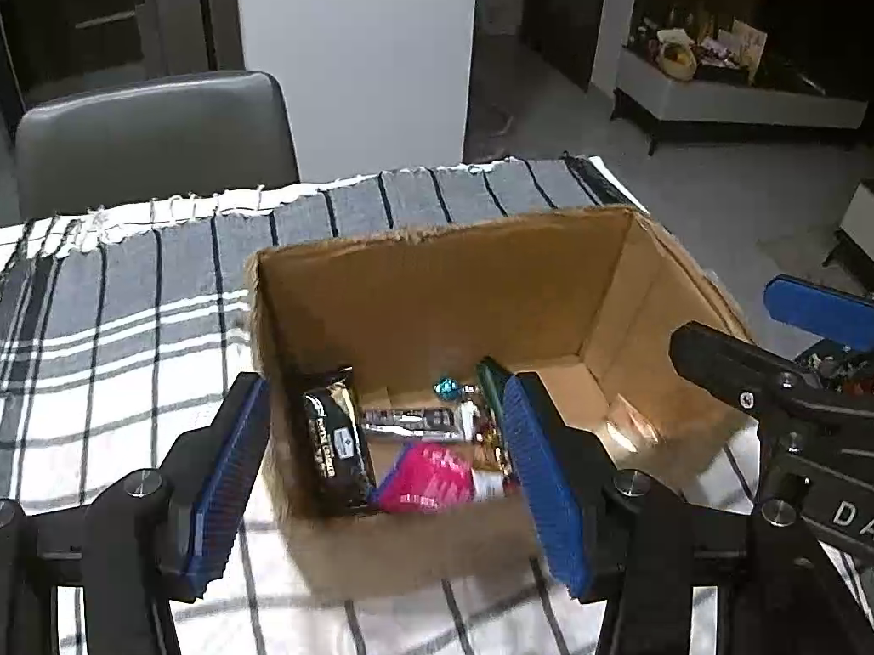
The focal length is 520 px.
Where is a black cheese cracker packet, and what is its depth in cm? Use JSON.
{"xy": [348, 483], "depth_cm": 29.4}
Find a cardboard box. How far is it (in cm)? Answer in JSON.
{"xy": [574, 296], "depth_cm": 33.3}
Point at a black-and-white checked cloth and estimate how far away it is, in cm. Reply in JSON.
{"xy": [111, 349], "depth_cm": 39.6}
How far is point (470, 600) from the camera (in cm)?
25.5
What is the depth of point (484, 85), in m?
2.632
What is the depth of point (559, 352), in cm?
37.5
